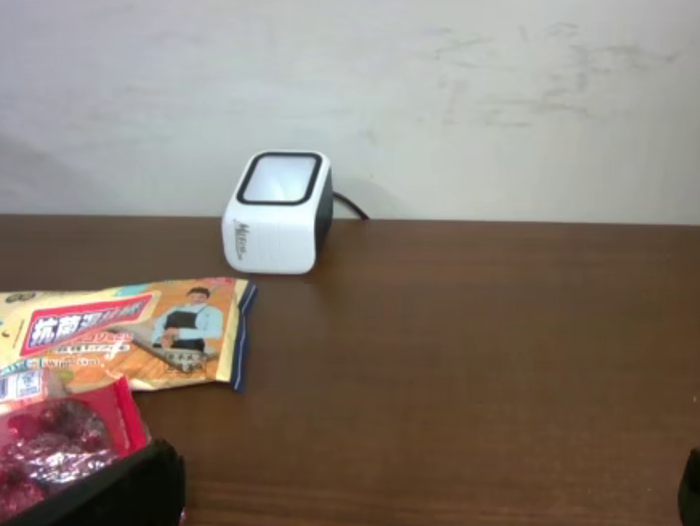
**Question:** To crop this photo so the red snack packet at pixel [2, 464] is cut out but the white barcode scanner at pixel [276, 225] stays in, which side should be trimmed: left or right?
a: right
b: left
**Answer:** b: left

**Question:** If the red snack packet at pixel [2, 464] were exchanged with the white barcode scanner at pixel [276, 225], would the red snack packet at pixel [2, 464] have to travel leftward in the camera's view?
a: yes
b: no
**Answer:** b: no

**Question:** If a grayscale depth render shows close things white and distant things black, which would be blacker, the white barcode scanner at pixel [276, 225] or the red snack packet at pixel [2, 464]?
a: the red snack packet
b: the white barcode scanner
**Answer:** b: the white barcode scanner

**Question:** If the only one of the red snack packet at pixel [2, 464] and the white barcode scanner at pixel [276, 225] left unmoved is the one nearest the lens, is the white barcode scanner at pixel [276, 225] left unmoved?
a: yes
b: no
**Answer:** b: no

